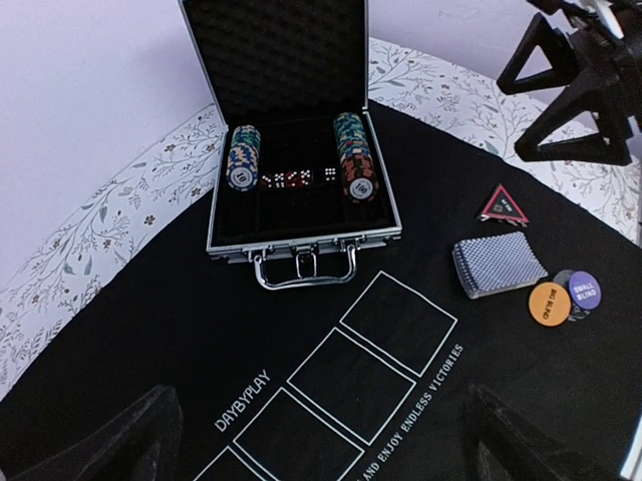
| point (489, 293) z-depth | 304 millimeters. |
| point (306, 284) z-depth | 342 millimeters. |
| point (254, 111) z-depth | 446 millimeters. |
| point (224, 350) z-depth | 314 millimeters. |
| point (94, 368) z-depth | 306 millimeters. |
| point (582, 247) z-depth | 339 millimeters. |
